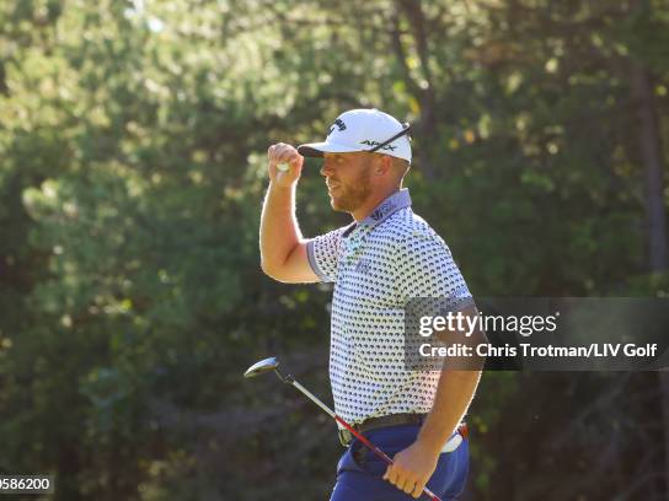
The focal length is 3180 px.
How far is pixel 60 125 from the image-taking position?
39190mm

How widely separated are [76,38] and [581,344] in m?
25.9

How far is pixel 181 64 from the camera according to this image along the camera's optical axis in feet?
110

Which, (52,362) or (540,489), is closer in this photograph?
(540,489)

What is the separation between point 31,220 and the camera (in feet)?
174

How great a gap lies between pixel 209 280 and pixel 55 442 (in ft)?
42.2

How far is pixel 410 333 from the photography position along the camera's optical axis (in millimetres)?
7297

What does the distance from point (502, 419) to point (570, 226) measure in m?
2.67

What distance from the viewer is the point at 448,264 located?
23.9 feet

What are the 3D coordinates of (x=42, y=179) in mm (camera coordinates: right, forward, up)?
(-4668, 50754, 1130)

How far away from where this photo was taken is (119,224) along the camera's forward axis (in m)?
34.5

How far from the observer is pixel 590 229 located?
98.1 ft

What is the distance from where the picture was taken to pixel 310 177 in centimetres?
3178

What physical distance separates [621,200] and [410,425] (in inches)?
990

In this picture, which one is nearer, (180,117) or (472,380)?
(472,380)

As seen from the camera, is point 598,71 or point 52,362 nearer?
point 598,71

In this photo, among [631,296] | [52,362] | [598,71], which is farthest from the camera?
[52,362]

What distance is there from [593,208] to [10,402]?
18785 mm

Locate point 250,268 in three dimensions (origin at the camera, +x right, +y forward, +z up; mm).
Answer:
(-896, 33782, -190)

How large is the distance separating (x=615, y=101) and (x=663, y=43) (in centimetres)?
404

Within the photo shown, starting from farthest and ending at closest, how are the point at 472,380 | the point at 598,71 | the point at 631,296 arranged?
1. the point at 598,71
2. the point at 631,296
3. the point at 472,380

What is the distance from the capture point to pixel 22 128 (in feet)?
132

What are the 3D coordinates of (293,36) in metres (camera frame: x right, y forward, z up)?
(-0.44, 33.91, 2.29)
